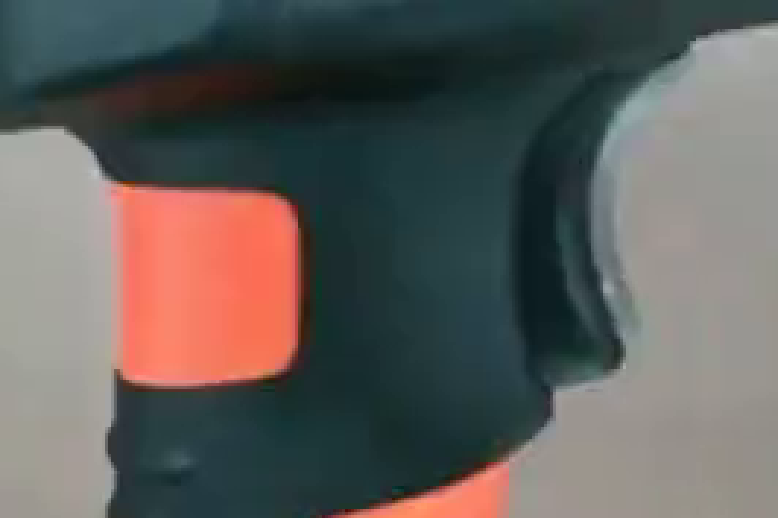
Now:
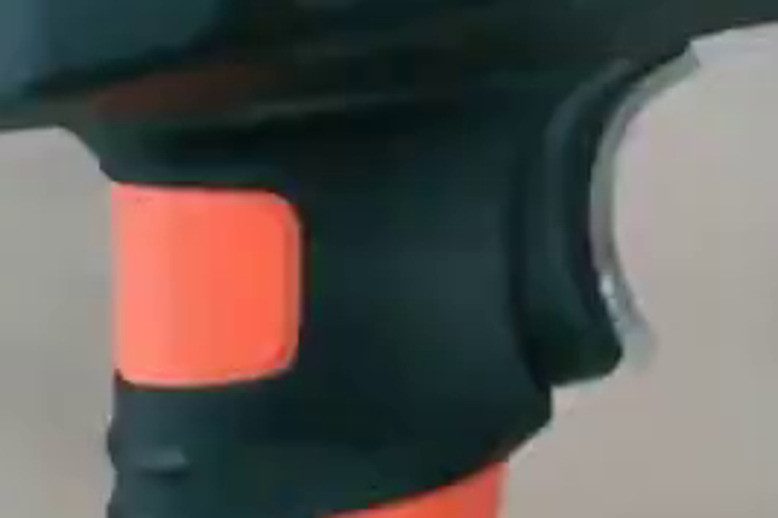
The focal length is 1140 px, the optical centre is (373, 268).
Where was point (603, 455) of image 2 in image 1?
out of view
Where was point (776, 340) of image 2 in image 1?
out of view
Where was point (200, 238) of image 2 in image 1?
moved
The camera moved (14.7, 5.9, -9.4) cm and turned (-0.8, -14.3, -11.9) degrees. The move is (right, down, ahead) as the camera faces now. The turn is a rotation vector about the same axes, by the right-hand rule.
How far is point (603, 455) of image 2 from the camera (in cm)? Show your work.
Match in image 1: out of view, so can't triangulate
Depth by eye ≈ 44.9 cm
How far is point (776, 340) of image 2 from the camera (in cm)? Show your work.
Match in image 1: out of view, so can't triangulate
Depth by eye ≈ 42.3 cm
